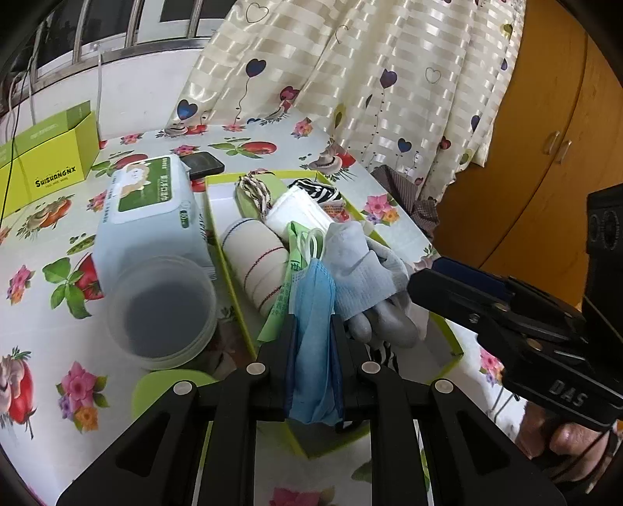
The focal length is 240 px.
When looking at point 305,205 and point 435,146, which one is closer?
point 305,205

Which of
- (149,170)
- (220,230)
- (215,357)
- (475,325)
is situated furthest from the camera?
(220,230)

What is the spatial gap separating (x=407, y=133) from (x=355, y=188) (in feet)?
1.56

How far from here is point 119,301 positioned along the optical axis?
0.10m

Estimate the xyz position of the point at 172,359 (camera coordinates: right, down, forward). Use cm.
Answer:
(-6.5, 4.7, 9.3)

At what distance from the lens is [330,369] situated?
0.10m

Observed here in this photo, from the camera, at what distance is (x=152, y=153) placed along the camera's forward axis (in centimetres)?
33.4

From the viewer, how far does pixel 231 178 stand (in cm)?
25.2

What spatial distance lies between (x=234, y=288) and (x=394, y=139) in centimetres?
71.8

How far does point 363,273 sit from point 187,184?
17.2cm

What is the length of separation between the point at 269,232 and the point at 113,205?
0.14 metres

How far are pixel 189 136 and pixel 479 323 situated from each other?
543 mm

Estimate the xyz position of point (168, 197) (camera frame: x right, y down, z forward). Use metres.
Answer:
(-0.111, -0.050, 0.160)

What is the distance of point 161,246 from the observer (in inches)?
5.68

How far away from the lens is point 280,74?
1.290ft

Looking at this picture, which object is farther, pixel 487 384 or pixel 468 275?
pixel 487 384

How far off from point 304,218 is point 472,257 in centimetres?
89.3

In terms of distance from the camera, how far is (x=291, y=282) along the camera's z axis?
0.13 metres

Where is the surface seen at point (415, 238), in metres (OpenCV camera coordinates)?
(0.138, -0.031, 0.290)

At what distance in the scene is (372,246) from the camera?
0.486 ft

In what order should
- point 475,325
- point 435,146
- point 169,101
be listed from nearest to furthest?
point 475,325 → point 169,101 → point 435,146

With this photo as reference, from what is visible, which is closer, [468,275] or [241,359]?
[468,275]

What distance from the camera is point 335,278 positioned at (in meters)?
0.14
